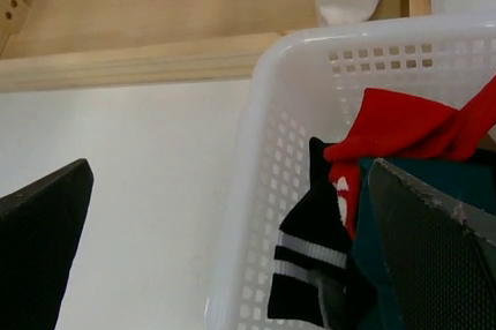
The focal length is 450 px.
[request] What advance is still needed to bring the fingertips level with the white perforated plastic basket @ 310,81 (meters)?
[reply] roughly 0.151 m
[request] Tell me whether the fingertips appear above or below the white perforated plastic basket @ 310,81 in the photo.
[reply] below
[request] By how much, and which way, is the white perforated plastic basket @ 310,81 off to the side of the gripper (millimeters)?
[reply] right 57 mm
